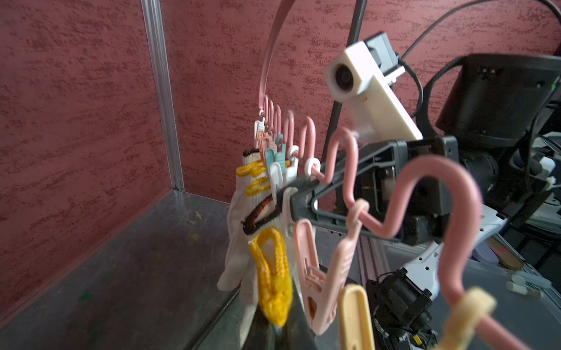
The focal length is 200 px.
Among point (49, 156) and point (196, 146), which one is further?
point (196, 146)

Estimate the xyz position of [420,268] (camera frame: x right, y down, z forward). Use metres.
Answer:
(0.274, 0.173, 0.380)

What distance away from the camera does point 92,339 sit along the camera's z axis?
37.4 cm

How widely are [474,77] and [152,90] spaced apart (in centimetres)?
76.3

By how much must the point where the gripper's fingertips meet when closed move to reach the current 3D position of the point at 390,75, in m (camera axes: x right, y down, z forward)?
(0.084, -0.120, 0.053)

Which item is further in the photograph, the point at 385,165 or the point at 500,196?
the point at 500,196

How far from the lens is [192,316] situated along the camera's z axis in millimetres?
428

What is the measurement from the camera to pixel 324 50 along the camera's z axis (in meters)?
0.524

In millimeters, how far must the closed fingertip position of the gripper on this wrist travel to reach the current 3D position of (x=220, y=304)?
448

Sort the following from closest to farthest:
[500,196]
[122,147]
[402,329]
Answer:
[500,196] → [402,329] → [122,147]

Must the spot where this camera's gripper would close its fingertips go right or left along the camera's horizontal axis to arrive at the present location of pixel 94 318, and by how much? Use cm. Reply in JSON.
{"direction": "left", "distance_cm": 37.7}

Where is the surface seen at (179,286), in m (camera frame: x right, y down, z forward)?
(-0.239, 0.257, 0.476)

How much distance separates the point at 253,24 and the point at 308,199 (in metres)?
0.579

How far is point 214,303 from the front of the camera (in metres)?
0.454

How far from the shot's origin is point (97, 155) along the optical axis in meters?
0.507

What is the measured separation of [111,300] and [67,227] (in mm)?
201

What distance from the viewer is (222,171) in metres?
0.771

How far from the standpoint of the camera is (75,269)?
0.479 m

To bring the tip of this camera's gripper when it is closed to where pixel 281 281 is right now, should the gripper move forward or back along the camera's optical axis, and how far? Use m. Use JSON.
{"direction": "back", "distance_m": 0.017}

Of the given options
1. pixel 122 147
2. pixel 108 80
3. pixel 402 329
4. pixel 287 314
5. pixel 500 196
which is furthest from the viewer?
pixel 122 147

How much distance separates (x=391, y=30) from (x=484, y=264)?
0.731 meters

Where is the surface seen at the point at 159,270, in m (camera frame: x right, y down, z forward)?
(-0.304, 0.232, 0.504)

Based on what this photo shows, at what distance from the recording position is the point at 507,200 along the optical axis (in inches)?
7.32

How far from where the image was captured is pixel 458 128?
0.541 ft

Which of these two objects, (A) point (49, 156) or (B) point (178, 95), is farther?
(B) point (178, 95)

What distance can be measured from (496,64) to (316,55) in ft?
1.489

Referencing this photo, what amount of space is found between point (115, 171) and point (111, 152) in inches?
2.16
